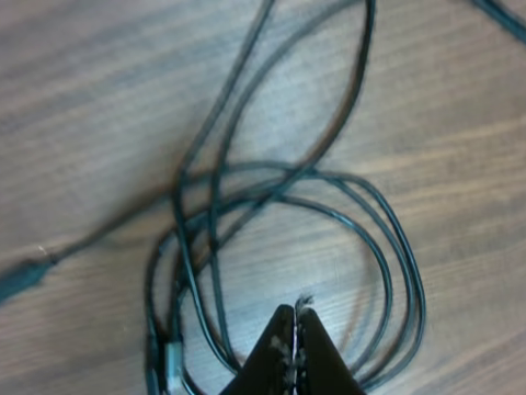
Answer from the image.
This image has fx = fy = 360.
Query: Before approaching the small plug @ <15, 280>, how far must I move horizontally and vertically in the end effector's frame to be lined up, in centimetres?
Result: 15.7 cm left, then 5.4 cm down
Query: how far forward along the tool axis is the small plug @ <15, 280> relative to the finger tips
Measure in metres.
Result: approximately 0.084 m
